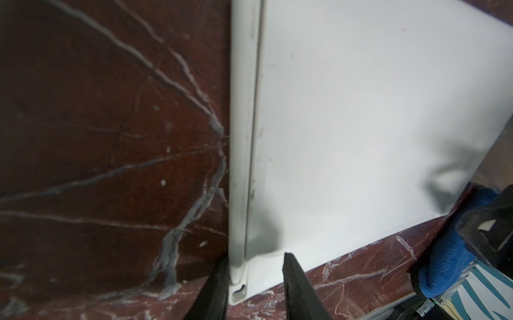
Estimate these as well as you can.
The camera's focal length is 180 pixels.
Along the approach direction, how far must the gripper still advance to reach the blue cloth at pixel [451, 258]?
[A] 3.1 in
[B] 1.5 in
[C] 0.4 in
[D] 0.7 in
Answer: [A] 3.1 in
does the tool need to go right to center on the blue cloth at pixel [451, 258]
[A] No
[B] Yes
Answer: [B] Yes
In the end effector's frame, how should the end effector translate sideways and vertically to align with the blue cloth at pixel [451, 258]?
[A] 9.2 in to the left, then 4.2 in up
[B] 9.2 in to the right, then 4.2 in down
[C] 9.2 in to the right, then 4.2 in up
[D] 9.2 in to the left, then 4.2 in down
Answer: [B] 9.2 in to the right, then 4.2 in down
